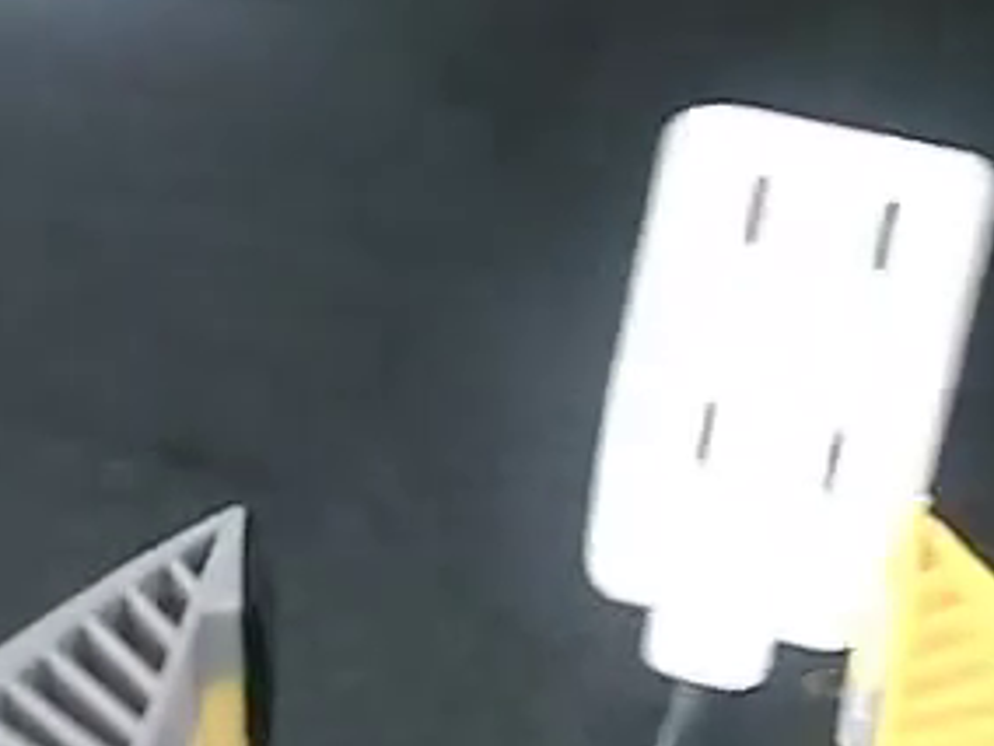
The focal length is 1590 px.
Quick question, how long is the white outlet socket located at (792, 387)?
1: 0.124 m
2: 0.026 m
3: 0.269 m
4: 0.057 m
4

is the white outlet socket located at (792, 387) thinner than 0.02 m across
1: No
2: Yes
1

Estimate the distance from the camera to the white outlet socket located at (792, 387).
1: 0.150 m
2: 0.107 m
1

